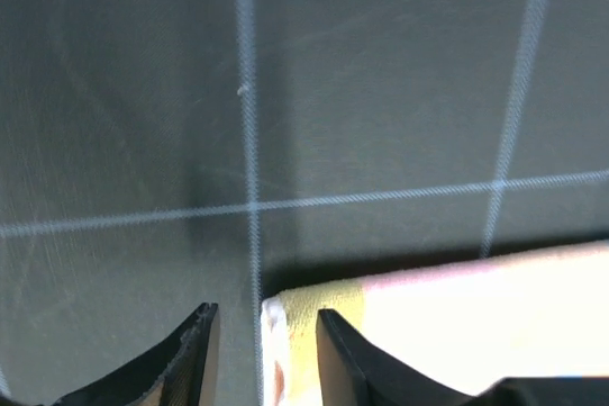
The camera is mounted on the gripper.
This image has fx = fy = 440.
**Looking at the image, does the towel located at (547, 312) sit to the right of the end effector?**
yes

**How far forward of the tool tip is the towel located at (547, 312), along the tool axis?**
0.032 m.

